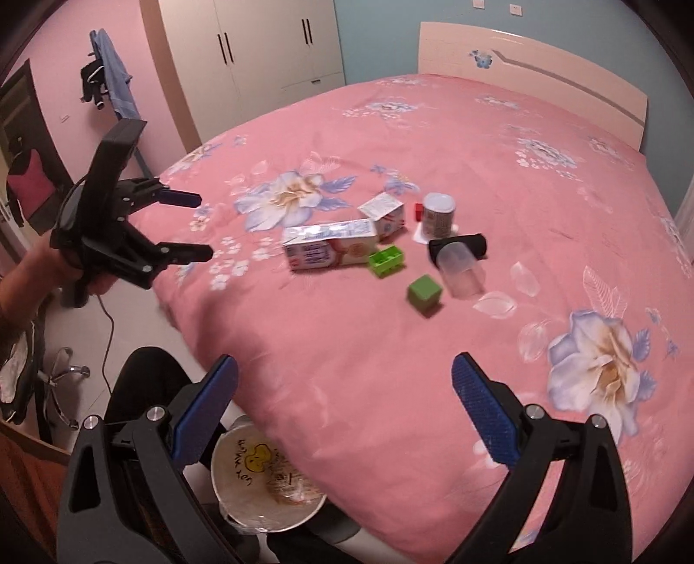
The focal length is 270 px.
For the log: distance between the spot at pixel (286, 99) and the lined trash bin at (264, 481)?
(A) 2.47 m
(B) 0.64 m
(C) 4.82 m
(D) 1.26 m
A

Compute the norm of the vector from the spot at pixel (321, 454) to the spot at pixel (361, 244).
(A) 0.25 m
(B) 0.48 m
A

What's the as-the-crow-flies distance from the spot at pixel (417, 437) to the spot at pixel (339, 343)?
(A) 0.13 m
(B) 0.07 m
A

